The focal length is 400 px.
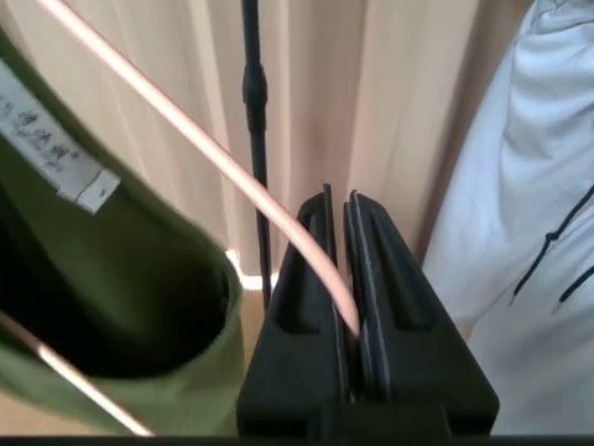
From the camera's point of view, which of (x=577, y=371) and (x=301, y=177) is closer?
(x=577, y=371)

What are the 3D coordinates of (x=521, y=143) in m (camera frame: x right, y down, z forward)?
(0.251, -0.089, 0.434)

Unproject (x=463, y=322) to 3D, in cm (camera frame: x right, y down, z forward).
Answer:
(24.7, 14.7, 57.8)

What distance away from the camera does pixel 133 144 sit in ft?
3.598

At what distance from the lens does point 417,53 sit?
49.9cm

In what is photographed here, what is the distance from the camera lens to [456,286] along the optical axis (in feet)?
1.960

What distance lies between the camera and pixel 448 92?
50.1cm

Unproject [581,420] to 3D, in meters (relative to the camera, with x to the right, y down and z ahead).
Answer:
(0.256, 0.178, 0.345)

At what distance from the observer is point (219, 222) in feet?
3.924

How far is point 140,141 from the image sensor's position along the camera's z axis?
1.075 meters

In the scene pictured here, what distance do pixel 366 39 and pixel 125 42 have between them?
1.734ft

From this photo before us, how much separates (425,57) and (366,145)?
0.812ft

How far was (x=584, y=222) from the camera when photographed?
1.109ft

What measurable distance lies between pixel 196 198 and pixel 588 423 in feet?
3.324

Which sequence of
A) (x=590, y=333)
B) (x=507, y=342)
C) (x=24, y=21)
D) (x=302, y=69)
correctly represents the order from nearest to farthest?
(x=590, y=333), (x=507, y=342), (x=302, y=69), (x=24, y=21)

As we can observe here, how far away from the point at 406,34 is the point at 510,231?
0.303m

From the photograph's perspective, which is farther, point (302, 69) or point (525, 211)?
point (302, 69)

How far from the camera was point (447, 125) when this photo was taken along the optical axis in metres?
0.540

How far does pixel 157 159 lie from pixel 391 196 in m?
0.695

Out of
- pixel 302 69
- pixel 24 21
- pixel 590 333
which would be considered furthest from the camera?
pixel 24 21

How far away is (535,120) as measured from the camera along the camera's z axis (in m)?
0.406

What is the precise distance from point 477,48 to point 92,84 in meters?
0.905

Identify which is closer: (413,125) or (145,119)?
(413,125)
